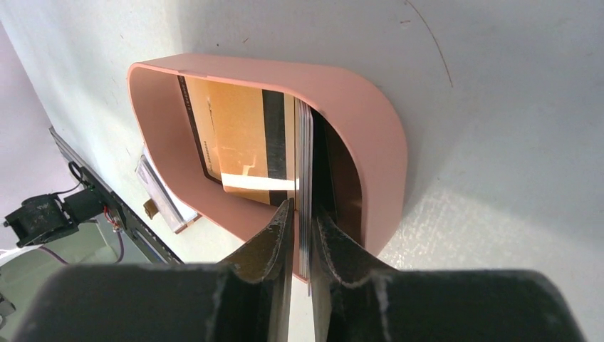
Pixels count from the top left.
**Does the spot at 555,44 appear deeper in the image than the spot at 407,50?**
no

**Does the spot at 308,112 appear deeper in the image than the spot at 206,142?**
no

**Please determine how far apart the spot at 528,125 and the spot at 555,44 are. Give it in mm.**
26 mm

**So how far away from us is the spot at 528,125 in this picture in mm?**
103 mm

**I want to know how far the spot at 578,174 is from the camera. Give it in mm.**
99 mm

